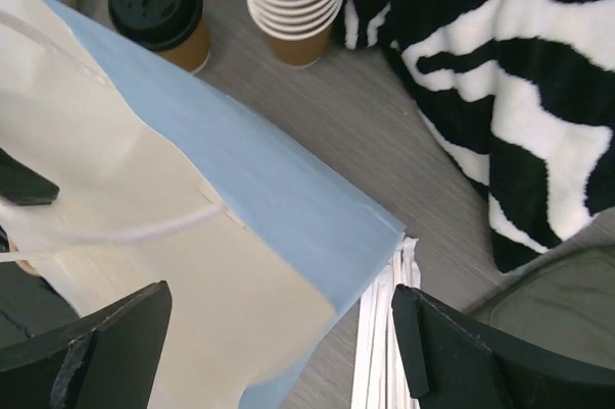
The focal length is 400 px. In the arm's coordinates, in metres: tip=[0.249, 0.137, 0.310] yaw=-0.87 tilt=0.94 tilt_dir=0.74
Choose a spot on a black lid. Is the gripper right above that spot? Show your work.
Black lid: at (157, 24)
Where the gripper would land: (301, 277)
Offset right in the image ≈ -0.126 m
Offset up in the image ≈ 0.226 m
Image right, in the arm's axes = (cos(yaw), sin(yaw)) = (cos(-0.87), sin(-0.87)) = (0.645, -0.764)
Image up, in the arm's axes = (-sin(yaw), cos(yaw)) = (0.764, 0.645)
Move = offset right · image right + offset up · image up = -0.126 · (0.645, -0.764) + 0.226 · (0.764, 0.645) = (0.091, 0.242) m
Target = tip + move = (0.249, 0.137) + (0.091, 0.242) = (0.340, 0.379) m
Distance to move = √(0.091² + 0.242²) = 0.259 m
Lined up (within 0.02 m)? 0.259 ≥ 0.02, so no
